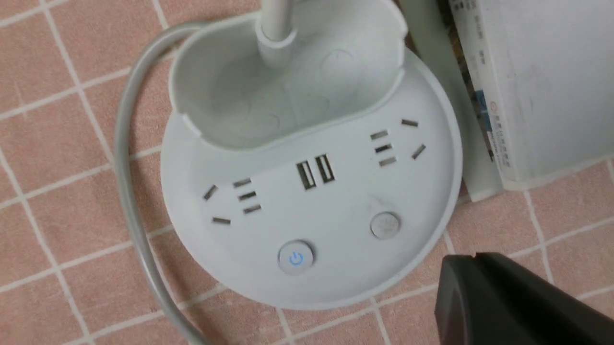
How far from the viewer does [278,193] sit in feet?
0.620

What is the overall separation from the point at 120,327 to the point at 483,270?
19.1 centimetres

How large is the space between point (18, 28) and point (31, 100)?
0.109 ft

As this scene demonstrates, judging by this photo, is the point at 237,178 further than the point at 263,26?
Yes

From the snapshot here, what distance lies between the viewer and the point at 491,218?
0.231 meters

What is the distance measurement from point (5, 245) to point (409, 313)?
0.686 feet

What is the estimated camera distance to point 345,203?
7.57 inches

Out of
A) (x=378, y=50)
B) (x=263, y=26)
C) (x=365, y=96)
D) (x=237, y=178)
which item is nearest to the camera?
(x=263, y=26)

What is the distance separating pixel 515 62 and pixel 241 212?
0.134m

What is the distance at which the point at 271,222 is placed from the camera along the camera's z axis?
19.1 cm

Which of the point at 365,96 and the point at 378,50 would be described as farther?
the point at 365,96

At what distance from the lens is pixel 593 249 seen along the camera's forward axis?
0.239 metres

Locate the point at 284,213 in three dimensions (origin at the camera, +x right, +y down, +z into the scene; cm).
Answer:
(-1.1, 1.6, 19.1)

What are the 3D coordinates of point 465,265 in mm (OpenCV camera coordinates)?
(39, 22, 108)

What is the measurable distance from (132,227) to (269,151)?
0.080m

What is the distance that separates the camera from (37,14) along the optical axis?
200 mm

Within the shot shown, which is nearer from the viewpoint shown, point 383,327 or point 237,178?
point 237,178

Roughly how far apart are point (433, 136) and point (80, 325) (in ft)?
0.650

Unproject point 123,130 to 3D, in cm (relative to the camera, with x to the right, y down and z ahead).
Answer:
(-8.9, -2.3, 20.8)

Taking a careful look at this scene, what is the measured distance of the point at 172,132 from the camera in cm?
18.3

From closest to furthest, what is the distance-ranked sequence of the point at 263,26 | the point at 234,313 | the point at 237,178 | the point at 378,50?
1. the point at 263,26
2. the point at 378,50
3. the point at 237,178
4. the point at 234,313

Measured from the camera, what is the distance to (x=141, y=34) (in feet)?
0.672

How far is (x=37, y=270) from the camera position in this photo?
216 mm
